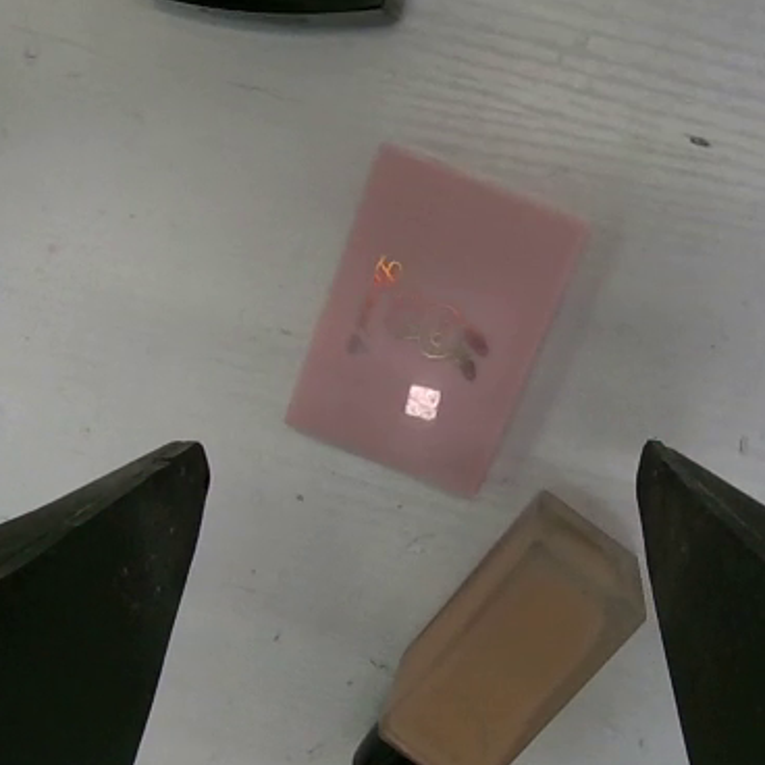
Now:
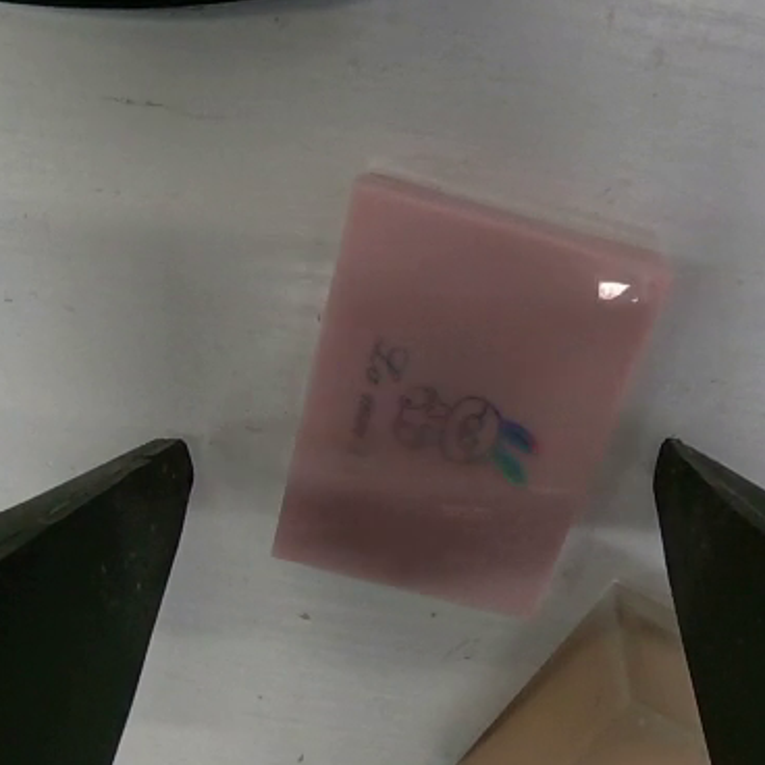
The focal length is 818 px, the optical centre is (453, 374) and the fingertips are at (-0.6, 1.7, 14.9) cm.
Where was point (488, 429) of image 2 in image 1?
[454, 333]
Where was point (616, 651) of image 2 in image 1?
[535, 534]
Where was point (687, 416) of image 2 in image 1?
[603, 351]
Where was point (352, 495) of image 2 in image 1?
[349, 378]
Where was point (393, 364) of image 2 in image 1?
[391, 275]
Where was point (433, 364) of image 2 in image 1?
[419, 278]
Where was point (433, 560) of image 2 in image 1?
[403, 439]
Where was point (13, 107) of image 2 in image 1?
[166, 83]
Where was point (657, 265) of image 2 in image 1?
[583, 227]
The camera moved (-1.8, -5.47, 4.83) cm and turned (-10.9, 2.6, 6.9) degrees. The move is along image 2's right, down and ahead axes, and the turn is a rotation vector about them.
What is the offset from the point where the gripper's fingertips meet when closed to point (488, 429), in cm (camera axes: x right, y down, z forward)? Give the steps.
Same point in image 1: (454, 333)
Lens distortion: small
Corrected for the turn = (454, 333) rotated by (10.9, -2.6, -6.9) degrees = (402, 176)
Parallax in y = 176 - 429 = -253 px
Pixels from centre = 176 - 374 = -198 px
Depth = (focal length × move down - pixels from centre × move ahead) / parallax = (818 × (-5.47) - (-198) × 4.83) / (-253) = (-4474.46 - (-956.34)) / (-253) = -3518.12 / (-253) = 13.9 cm
Right of the camera = (x - centre x) × depth / focal length = (488 - 453) × 13.9 / 818 = 0.6 cm
Down from the camera = (y - centre y) × depth / focal length = (429 - 374) × 13.9 / 818 = 0.9 cm
From the fingertips = (right, down, depth) - fingertips = (0.6, 0.9, 13.9) - (-0.6, 1.7, 14.9) = (1.2, -0.8, -1.0) cm
Between the fingers? maybe
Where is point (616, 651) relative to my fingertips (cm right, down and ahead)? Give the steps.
Same point in image 1: (535, 534)
Lens distortion: small
Corrected for the turn = (535, 534) rotated by (10.9, -2.6, -6.9) degrees = (505, 368)
Parallax in y = 368 - 651 = -283 px
Pixels from centre = 368 - 374 = -6 px
Depth = (focal length × move down - pixels from centre × move ahead) / parallax = (818 × (-5.47) - (-6) × 4.83) / (-283) = (-4474.46 - (-28.98)) / (-283) = -4445.48 / (-283) = 15.7 cm
Right of the camera = (x - centre x) × depth / focal length = (616 - 453) × 15.7 / 818 = 3.1 cm
Down from the camera = (y - centre y) × depth / focal length = (651 - 374) × 15.7 / 818 = 5.3 cm
From the fingertips = (right, down, depth) - fingertips = (3.1, 5.3, 15.7) - (-0.6, 1.7, 14.9) = (3.7, 3.6, 0.8) cm
Between the fingers? no
